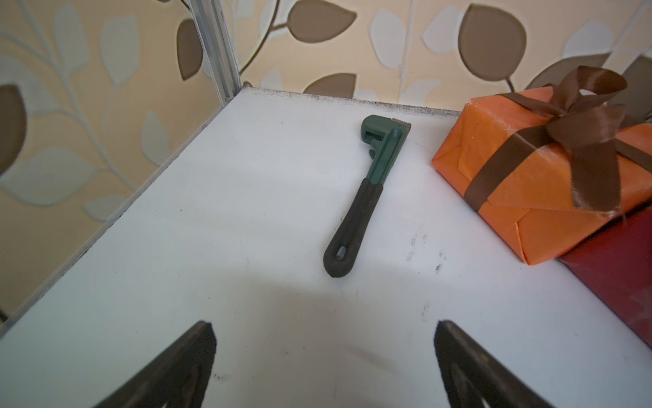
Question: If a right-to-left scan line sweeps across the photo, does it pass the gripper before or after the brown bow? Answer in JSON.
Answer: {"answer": "after"}

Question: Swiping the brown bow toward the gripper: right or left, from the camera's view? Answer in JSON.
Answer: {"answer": "left"}

